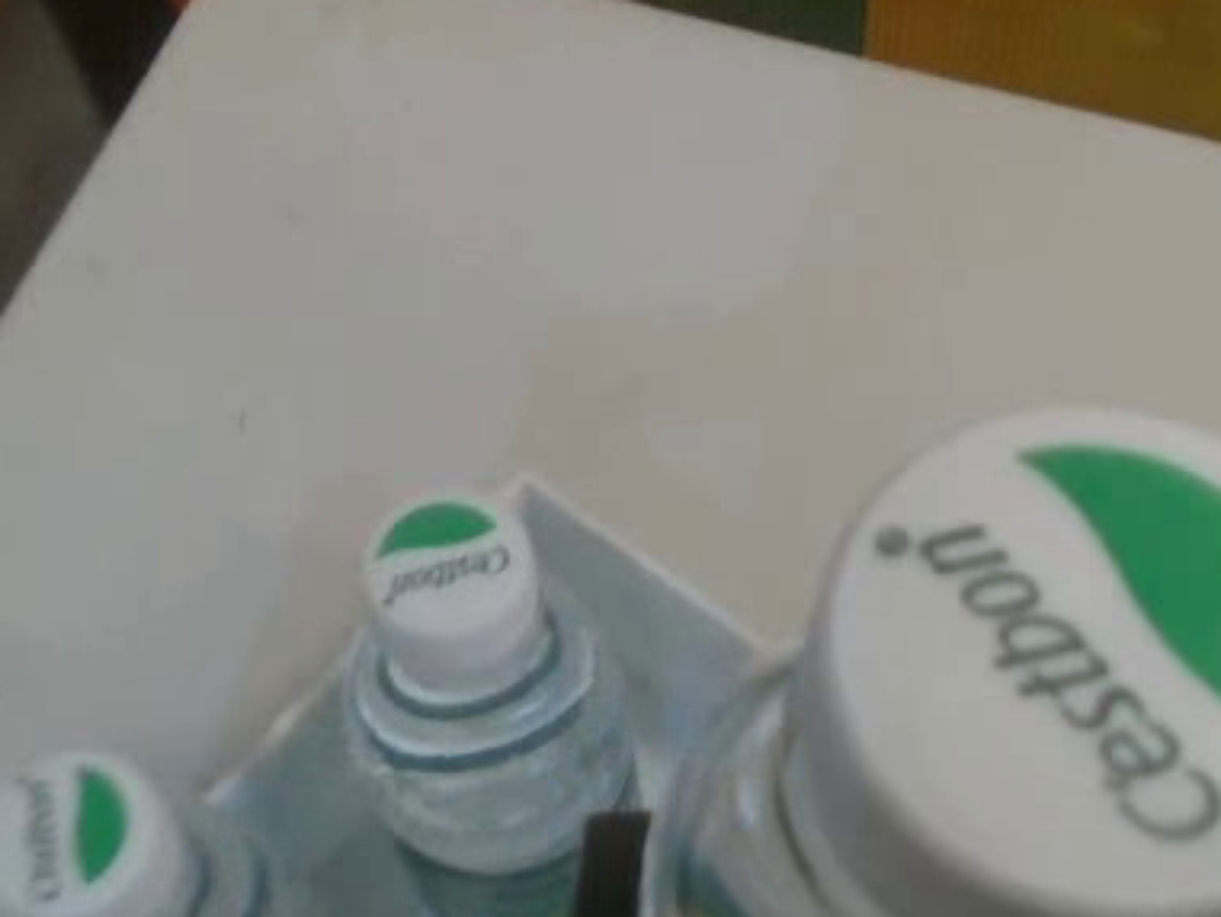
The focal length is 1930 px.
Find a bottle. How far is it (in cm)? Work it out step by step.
Position in the image: (488, 700)
Edge pixels: (366, 783), (608, 658)
Span in the image = sqrt((608 - 366)^2 + (783 - 658)^2) = 272 px
Physical span ≈ 5.7 cm
Distance from the camera = focal length * physical span / span in the image = 1930 * 5.7 / 272 = 40.4 cm
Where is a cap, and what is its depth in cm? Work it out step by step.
Position in the image: (88, 864)
Edge pixels: (5, 916), (164, 809)
Span in the image = sqrt((164 - 5)^2 + (916 - 809)^2) = 192 px
Physical span ≈ 3.2 cm
Distance from the camera = focal length * physical span / span in the image = 1930 * 3.2 / 192 = 32.2 cm
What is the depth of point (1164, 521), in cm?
12.2
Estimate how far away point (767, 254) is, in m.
0.61
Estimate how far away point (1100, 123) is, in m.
0.62
